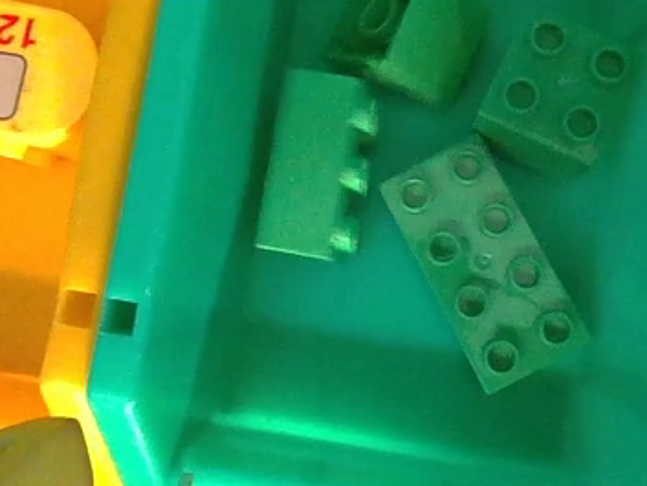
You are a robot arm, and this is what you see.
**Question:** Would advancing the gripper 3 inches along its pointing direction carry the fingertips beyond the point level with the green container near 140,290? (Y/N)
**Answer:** Y

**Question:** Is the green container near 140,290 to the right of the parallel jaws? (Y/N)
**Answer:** N

